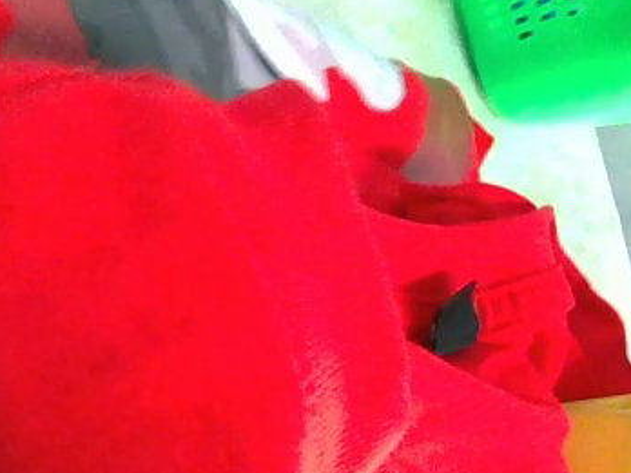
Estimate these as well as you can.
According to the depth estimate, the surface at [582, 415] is 7.5 inches from the camera.
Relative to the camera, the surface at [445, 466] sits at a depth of 5.6 inches.
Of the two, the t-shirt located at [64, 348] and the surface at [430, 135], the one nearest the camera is the t-shirt located at [64, 348].
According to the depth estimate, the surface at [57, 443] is 2.2 inches from the camera.
